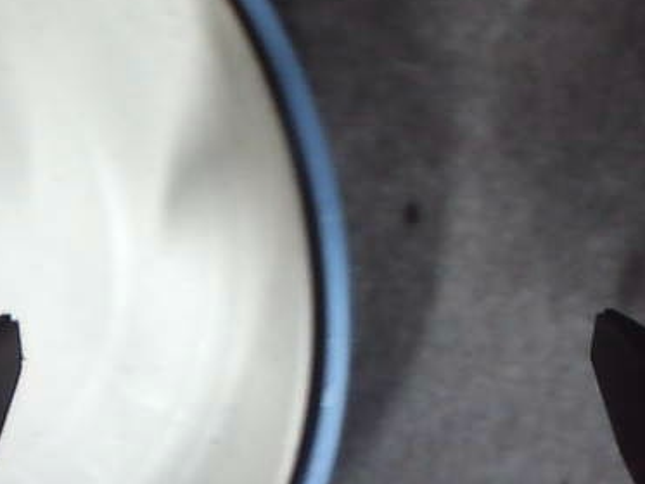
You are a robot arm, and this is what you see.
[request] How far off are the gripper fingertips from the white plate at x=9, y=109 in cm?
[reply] 7.9 centimeters
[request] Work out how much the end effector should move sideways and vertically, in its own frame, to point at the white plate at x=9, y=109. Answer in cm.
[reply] left 6.1 centimeters; up 2.3 centimeters
